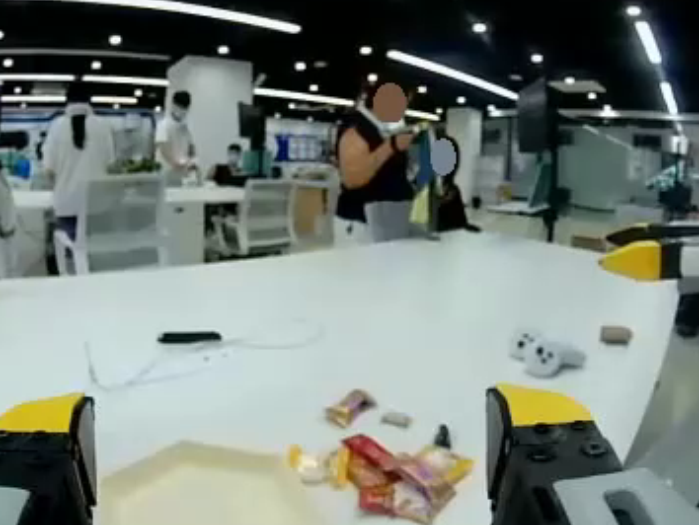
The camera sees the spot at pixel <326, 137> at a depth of 570.1 cm.
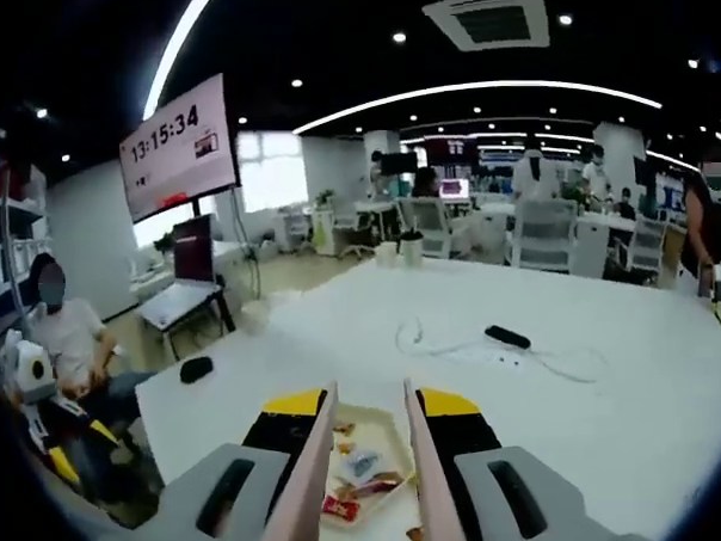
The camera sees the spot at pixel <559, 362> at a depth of 38.0 cm.
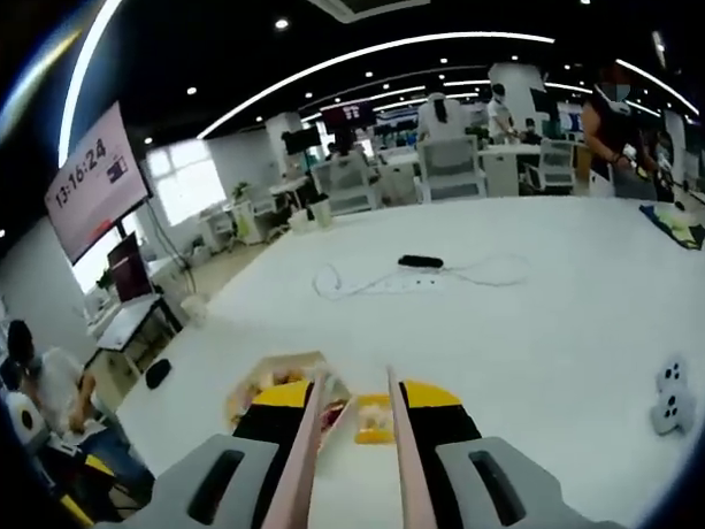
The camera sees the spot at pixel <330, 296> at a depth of 57.6 cm.
